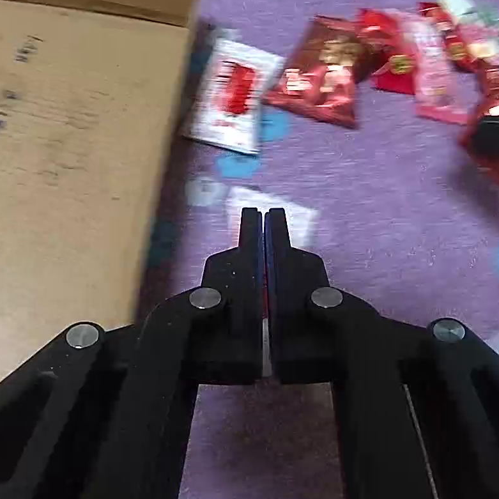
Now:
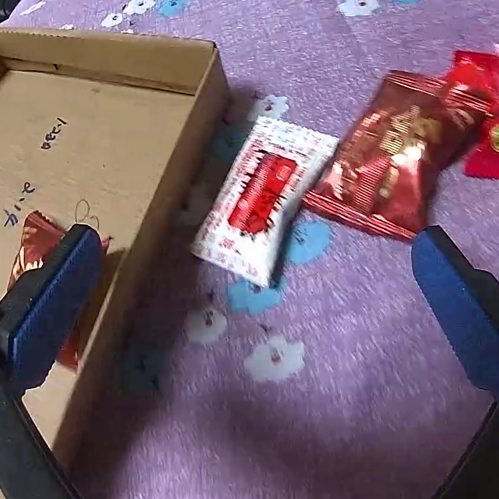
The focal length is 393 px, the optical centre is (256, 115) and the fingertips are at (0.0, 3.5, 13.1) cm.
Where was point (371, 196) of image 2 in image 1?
[316, 92]
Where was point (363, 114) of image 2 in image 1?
[300, 41]
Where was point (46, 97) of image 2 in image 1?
[11, 19]
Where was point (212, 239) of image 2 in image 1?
[201, 121]
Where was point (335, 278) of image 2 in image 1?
[297, 149]
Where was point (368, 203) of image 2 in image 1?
[314, 97]
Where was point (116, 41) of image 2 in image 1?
out of view
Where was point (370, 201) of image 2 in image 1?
[315, 96]
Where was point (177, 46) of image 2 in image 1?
out of view
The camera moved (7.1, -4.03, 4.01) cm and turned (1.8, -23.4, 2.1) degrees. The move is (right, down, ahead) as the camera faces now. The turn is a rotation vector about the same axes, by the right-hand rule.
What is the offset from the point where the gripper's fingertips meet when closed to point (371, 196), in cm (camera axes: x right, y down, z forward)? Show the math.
Match in image 1: (316, 92)
Lens distortion: small
With the camera's turn undone = (316, 92) rotated by (-1.8, 23.4, -2.1) degrees = (501, 96)
Parallax in x = 501 - 371 = 130 px
Pixels from centre = 501 - 256 = 245 px
Depth = (focal length × move right - pixels from centre × move ahead) / parallax = (393 × 7.1 - 245 × 4.01) / 130 = (2790.3 - 982.45) / 130 = 1807.85 / 130 = 13.9 cm
Right of the camera ≈ 4.2 cm
Down from the camera ≈ 3.0 cm
Offset = (right, down, depth) - fingertips = (4.2, 3.0, 13.9) - (0.0, 3.5, 13.1) = (4.2, -0.5, 0.8) cm
Between the fingers? maybe
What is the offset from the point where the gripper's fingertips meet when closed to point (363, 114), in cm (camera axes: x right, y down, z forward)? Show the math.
Match in image 1: (300, 41)
Lens distortion: small
With the camera's turn undone = (300, 41) rotated by (-1.8, 23.4, -2.1) degrees = (477, 39)
Parallax in x = 477 - 363 = 114 px
Pixels from centre = 477 - 256 = 221 px
Depth = (focal length × move right - pixels from centre × move ahead) / parallax = (393 × 7.1 - 221 × 4.01) / 114 = (2790.3 - 886.21) / 114 = 1904.09 / 114 = 16.7 cm
Right of the camera = (x - centre x) × depth / focal length = (363 - 256) × 16.7 / 393 = 4.5 cm
Down from the camera = (y - centre y) × depth / focal length = (114 - 115) × 16.7 / 393 = 0.0 cm
Offset = (right, down, depth) - fingertips = (4.5, 0.0, 16.7) - (0.0, 3.5, 13.1) = (4.5, -3.5, 3.6) cm
Between the fingers? no
